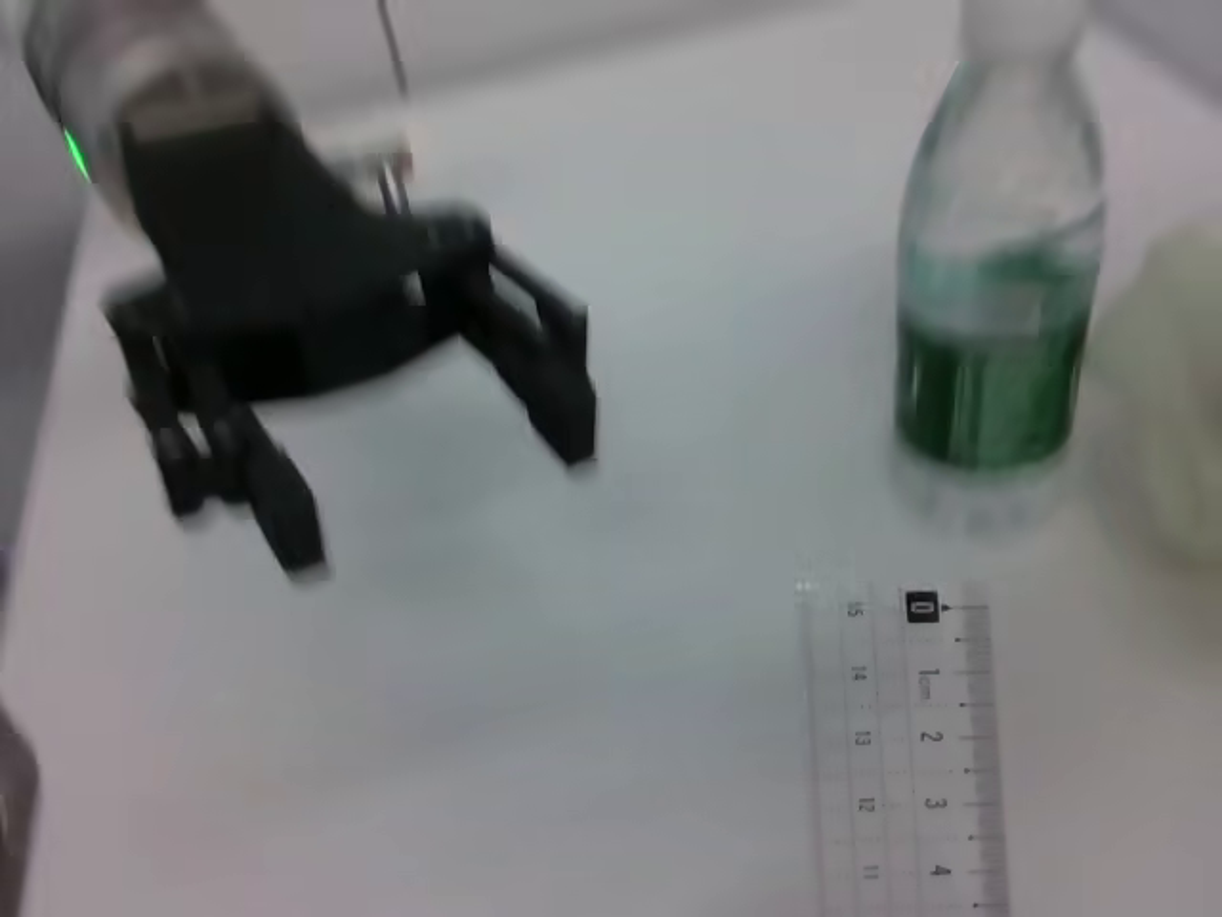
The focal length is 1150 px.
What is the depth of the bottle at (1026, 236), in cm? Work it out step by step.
True size ≈ 5.6 cm
Opposite edges: (901, 227), (1102, 242)
Size in pixels = √((1102 − 901)² + (242 − 227)²) = 202 px
Depth = focal length × true size ÷ size in pixels = 1150 × 5.6 ÷ 202 = 31.9 cm
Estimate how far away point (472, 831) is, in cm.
34.0
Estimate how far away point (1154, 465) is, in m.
0.369
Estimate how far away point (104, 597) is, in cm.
43.4
